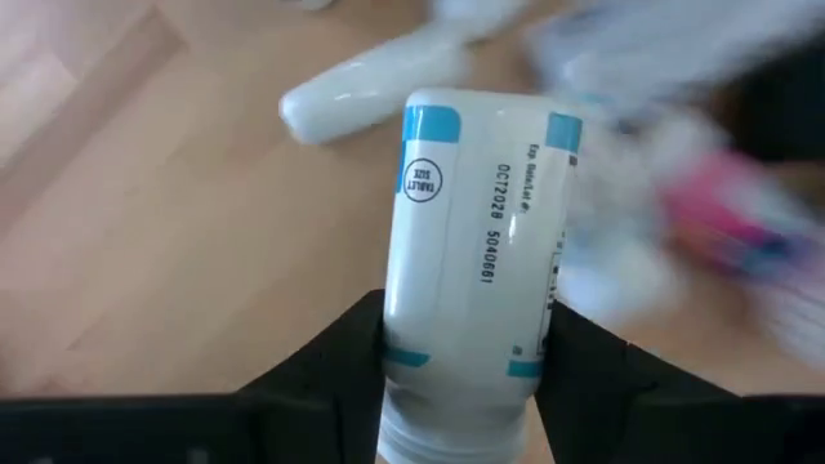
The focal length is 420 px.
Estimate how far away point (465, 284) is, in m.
0.08
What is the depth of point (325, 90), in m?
0.18
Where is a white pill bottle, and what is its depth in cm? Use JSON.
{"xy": [471, 251], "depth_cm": 8.0}
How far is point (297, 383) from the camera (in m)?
0.06
